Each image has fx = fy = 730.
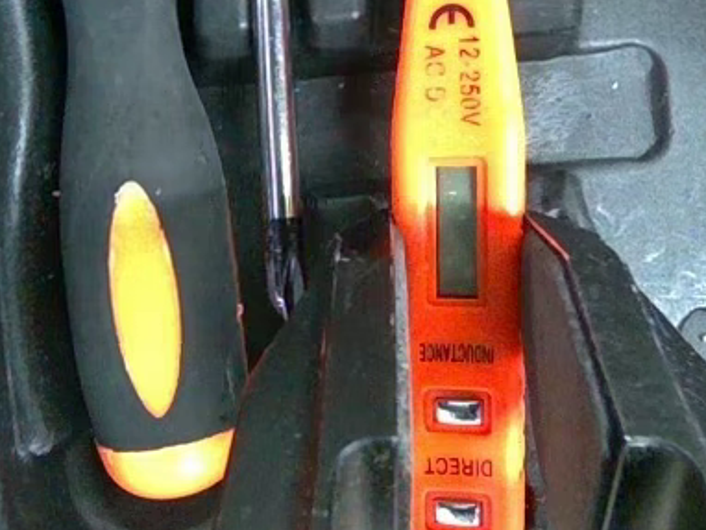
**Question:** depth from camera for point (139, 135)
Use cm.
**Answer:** Roughly 9.5 centimetres.

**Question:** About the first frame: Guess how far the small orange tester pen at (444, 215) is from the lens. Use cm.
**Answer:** Roughly 9.1 centimetres.

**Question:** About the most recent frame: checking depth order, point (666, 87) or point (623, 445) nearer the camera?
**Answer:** Point (623, 445).

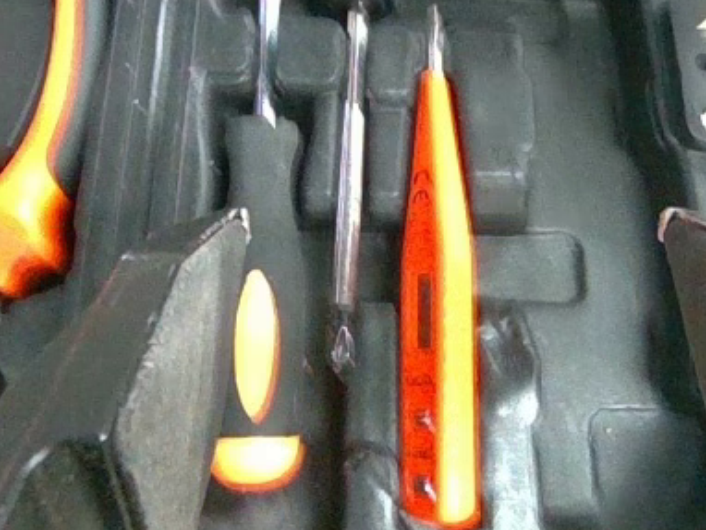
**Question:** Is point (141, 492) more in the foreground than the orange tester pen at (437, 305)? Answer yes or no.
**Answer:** Yes.

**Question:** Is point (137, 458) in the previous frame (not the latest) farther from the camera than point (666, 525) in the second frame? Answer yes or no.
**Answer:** No.

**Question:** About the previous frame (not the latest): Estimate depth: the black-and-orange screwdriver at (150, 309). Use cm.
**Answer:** Roughly 9.6 centimetres.

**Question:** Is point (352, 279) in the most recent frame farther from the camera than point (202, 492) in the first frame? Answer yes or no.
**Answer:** Yes.

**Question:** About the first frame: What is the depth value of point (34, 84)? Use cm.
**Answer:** Roughly 9.9 centimetres.

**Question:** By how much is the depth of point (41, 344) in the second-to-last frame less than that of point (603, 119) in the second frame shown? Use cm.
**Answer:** 7.1 centimetres.

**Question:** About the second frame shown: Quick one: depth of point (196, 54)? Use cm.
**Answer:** Roughly 15.7 centimetres.

